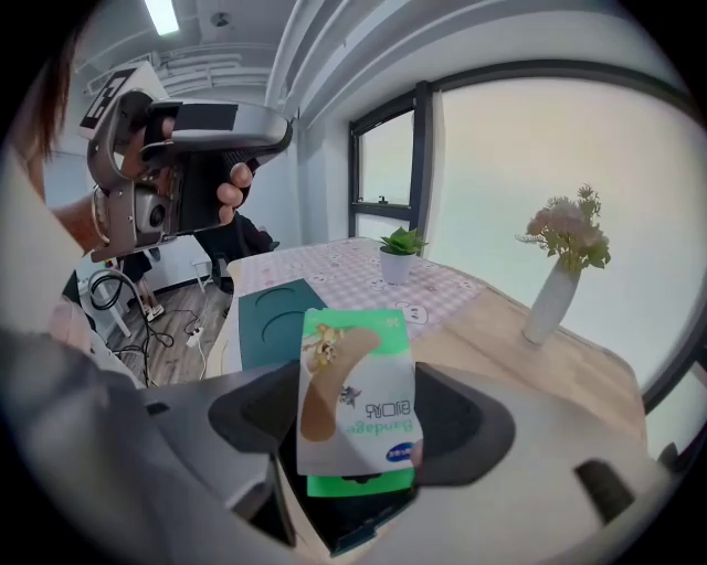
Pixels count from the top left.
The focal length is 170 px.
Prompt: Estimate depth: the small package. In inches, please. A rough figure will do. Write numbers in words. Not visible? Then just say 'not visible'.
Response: Three inches.

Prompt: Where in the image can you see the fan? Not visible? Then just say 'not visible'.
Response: not visible

